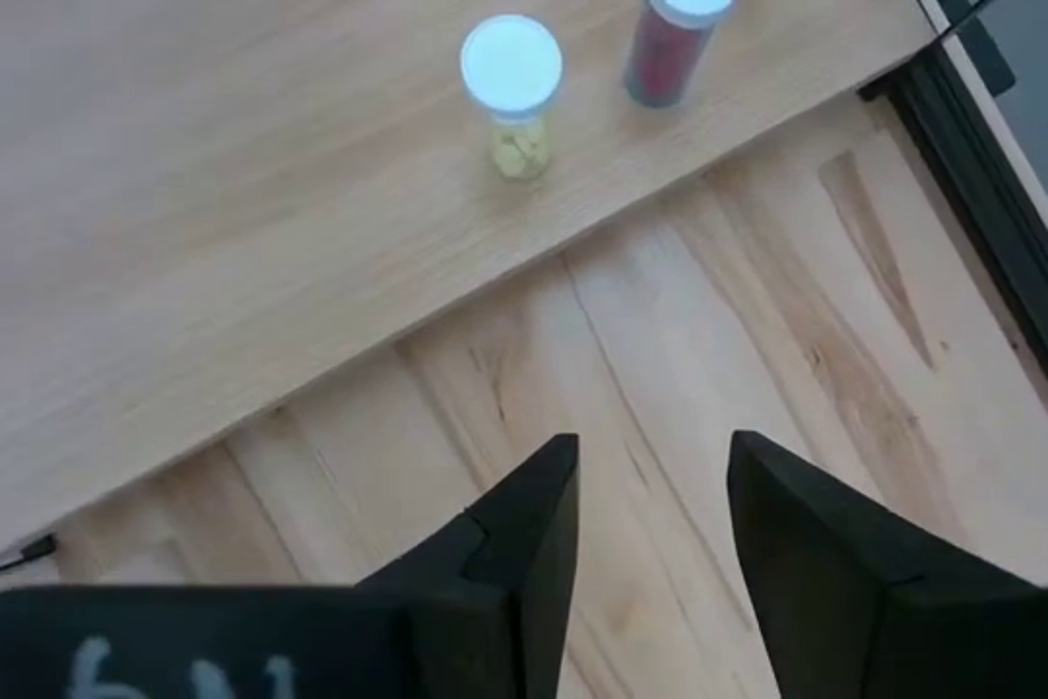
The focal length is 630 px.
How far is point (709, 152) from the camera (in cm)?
23.0
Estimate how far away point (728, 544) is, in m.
0.267
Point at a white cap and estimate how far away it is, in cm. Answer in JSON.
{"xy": [513, 55], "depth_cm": 16.2}
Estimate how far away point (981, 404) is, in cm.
28.1
